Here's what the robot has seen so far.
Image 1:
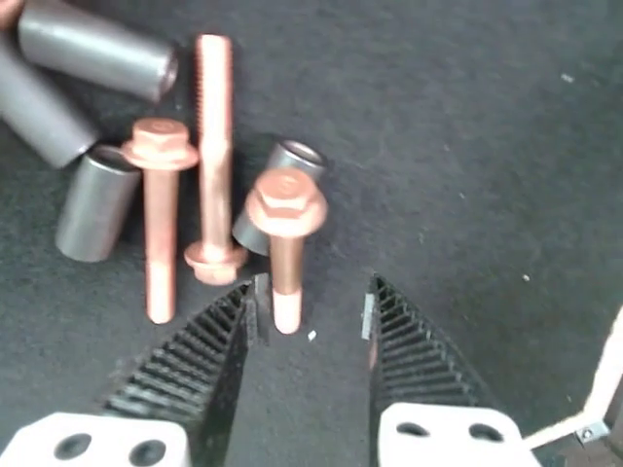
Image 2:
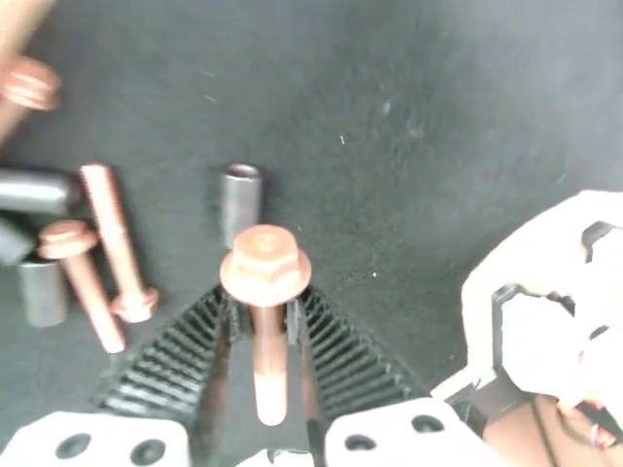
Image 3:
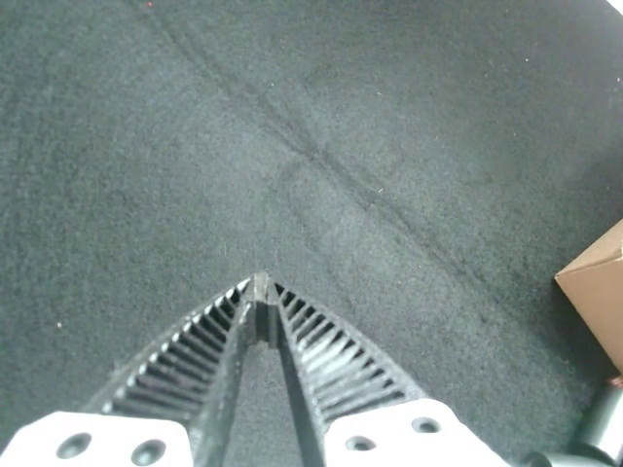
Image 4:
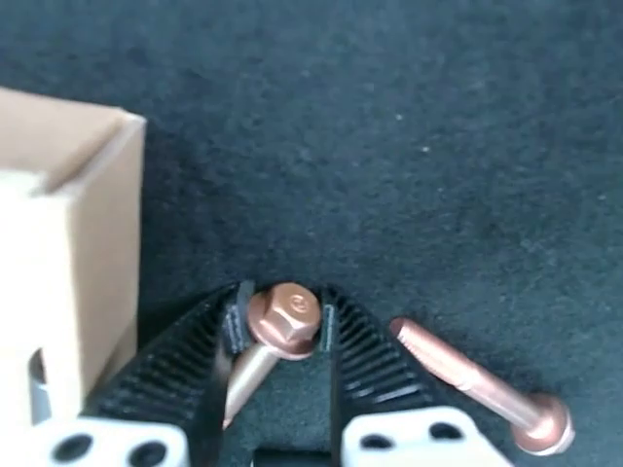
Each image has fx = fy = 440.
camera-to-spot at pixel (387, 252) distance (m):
0.13
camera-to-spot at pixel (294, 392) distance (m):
0.15
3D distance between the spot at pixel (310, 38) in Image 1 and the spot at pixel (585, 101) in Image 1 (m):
0.08
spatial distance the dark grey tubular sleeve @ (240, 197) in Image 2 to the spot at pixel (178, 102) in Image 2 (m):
0.05
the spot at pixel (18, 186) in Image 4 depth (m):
0.08
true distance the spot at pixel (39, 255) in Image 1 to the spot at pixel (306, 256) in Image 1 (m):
0.09
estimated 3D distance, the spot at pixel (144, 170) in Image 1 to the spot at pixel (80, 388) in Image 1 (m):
0.11
